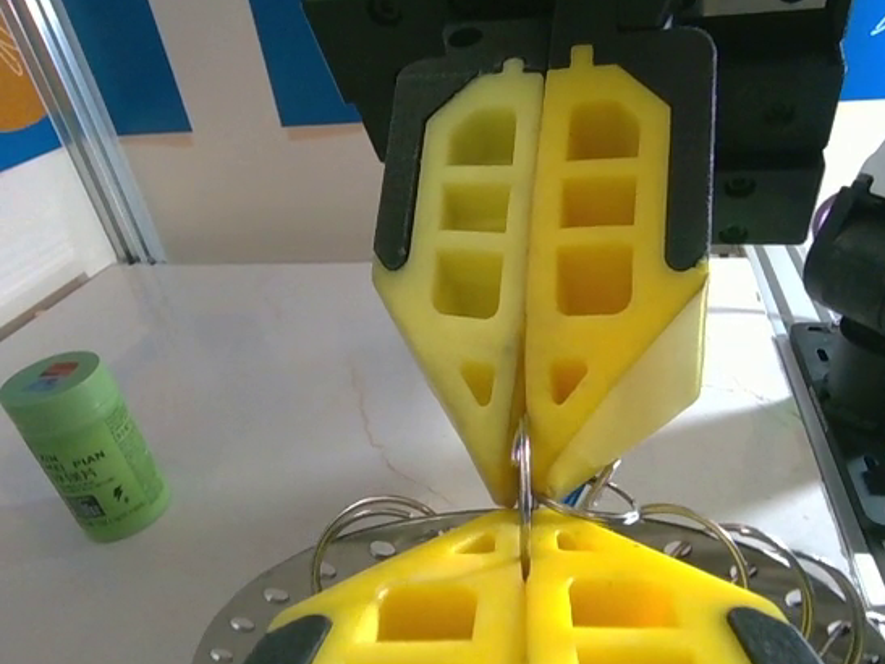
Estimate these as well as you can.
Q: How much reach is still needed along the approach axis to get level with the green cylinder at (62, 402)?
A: The green cylinder at (62, 402): 207 mm.
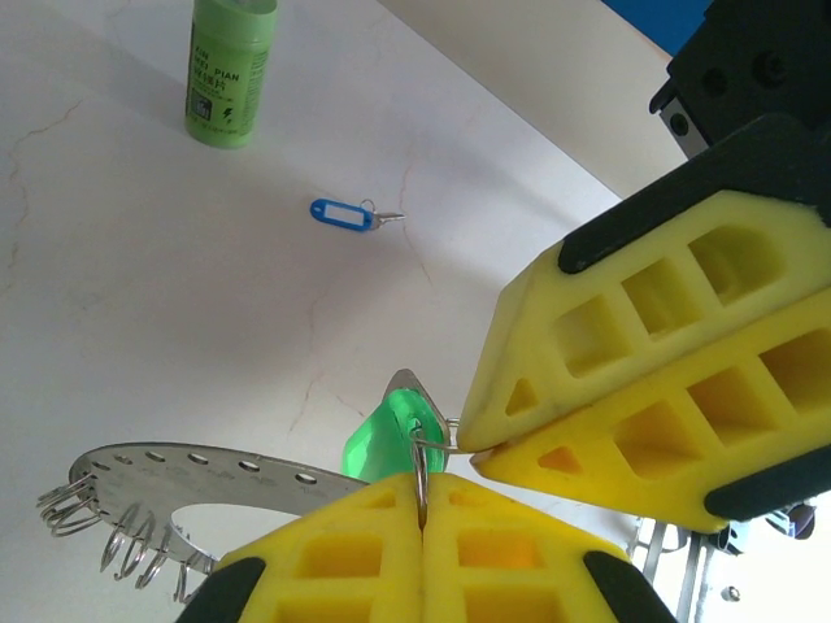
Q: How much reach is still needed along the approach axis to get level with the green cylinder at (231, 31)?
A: The green cylinder at (231, 31): 288 mm.
